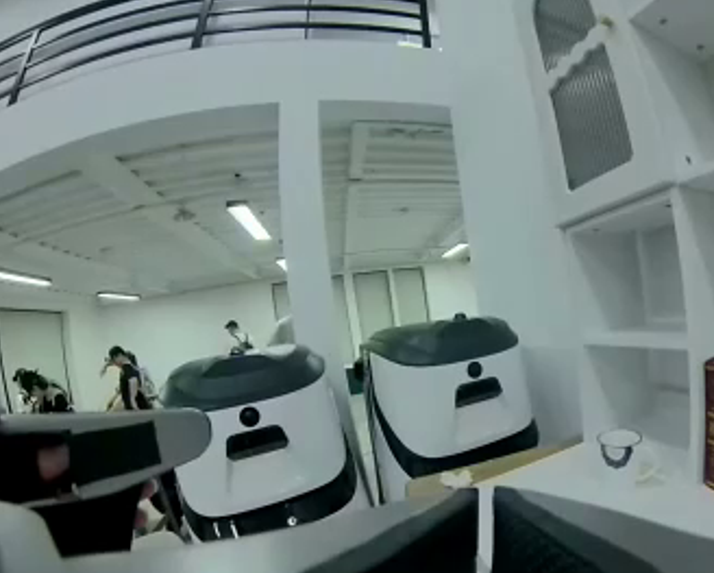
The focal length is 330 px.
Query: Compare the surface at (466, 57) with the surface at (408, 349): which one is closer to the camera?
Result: the surface at (408, 349)
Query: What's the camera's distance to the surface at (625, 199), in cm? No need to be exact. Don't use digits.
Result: forty-three centimetres
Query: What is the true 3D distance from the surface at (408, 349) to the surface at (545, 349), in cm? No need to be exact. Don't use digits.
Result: sixty-one centimetres
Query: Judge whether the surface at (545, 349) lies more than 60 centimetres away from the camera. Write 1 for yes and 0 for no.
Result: 1
